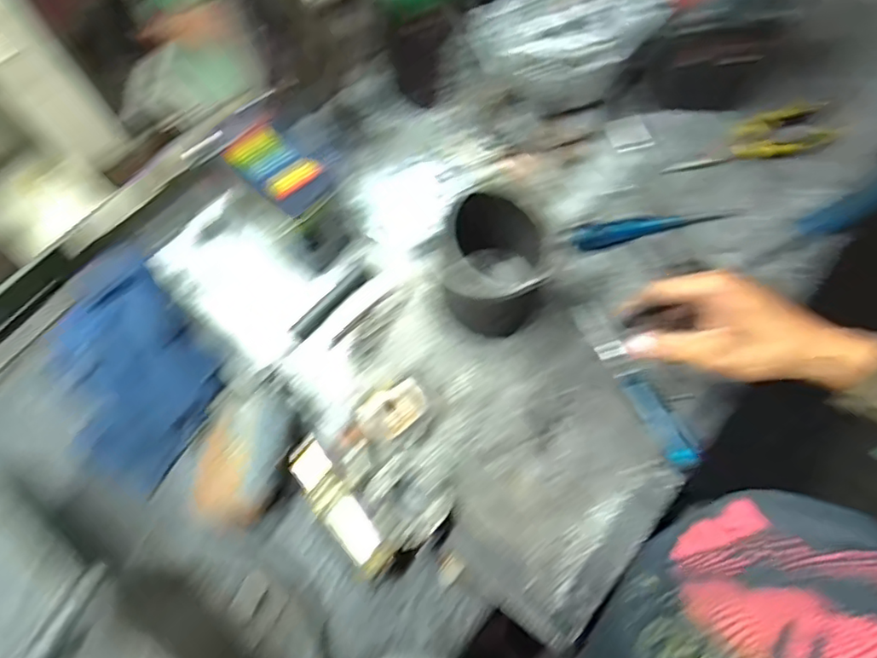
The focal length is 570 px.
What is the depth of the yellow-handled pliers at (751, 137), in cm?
67.2
